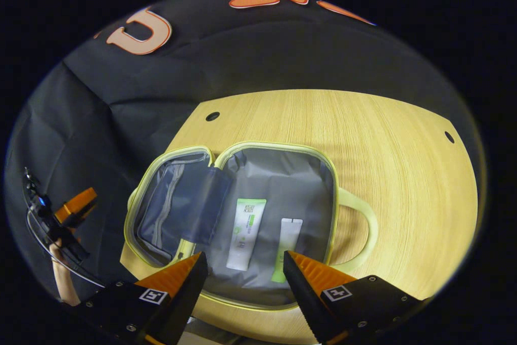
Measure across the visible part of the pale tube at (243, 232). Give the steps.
True size ≈ 4.4 cm
Edge pixels: (232, 231), (256, 235)
Size in the image = √((256 − 232)² + (235 − 231)²) = 24 px
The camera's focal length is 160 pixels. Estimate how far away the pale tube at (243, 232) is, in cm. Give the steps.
Distance = focal length × true size ÷ size in the image = 160 × 4.4 ÷ 24 = 29.3 cm
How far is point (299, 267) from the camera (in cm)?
11.0
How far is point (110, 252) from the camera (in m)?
0.557
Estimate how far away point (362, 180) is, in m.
0.262
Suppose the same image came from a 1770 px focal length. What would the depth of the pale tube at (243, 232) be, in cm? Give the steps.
Distance = focal length × true size ÷ size in the image = 1770 × 4.4 ÷ 24 = 324.5 cm
